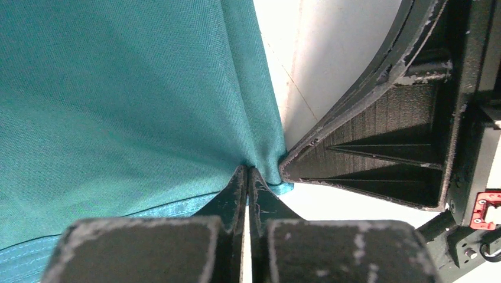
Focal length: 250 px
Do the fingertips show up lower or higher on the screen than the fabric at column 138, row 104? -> The fingertips are lower in the picture.
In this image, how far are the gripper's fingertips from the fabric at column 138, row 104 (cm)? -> That's about 7.0 centimeters.
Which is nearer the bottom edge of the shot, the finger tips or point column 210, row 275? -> Point column 210, row 275 is closer to the bottom edge than the finger tips.
